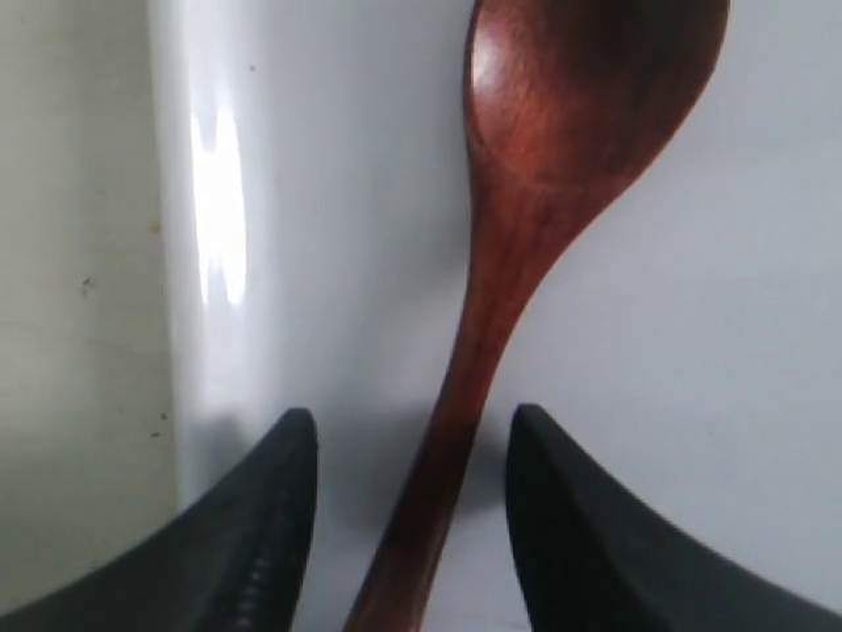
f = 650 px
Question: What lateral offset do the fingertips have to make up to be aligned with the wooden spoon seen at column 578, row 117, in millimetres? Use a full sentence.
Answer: The lateral move that lines the hand up with the wooden spoon seen at column 578, row 117 is 30 mm right.

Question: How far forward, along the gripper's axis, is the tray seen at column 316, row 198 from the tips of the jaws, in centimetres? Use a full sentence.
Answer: The tray seen at column 316, row 198 lies ahead of the gripper tips, along the gripper axis, by 2.9 cm.

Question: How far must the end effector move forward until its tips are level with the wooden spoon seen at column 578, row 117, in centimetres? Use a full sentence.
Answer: The forward distance from the fingertips along the gripper's pointing direction to the wooden spoon seen at column 578, row 117 is 2.0 cm.

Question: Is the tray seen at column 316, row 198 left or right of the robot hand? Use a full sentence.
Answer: Compared with the jaws, the tray seen at column 316, row 198 is off to the left.

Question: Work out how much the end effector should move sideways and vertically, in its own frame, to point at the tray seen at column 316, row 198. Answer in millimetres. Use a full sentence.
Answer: The alignment correction needed for the tray seen at column 316, row 198 in the gripper frame is 20 mm left and 43 mm up.

